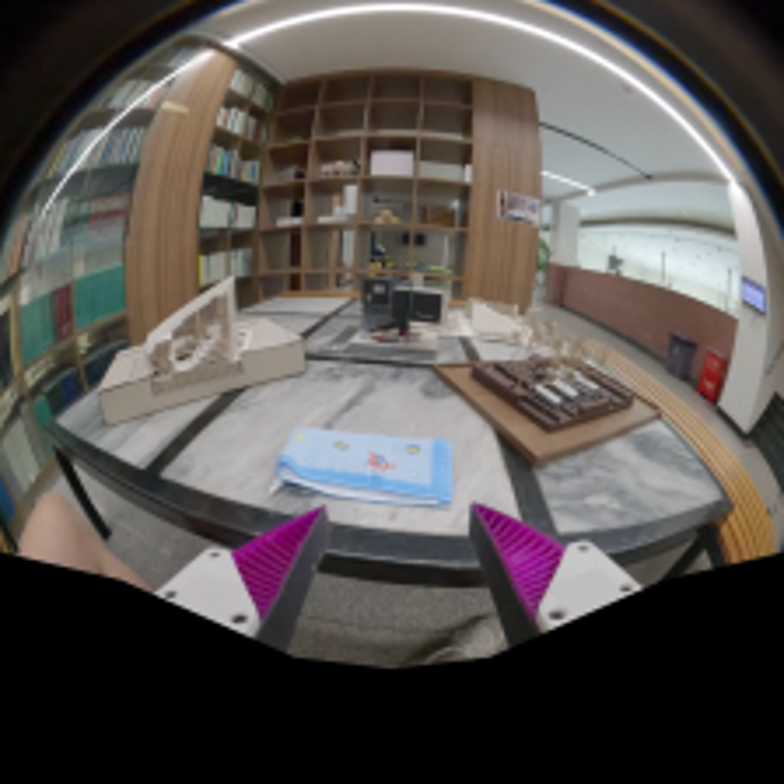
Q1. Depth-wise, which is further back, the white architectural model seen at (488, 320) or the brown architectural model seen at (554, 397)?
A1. The white architectural model

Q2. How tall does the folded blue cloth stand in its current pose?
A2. 2.6 cm

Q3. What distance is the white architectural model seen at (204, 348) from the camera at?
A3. 60.5 cm

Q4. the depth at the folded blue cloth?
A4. 43.0 cm

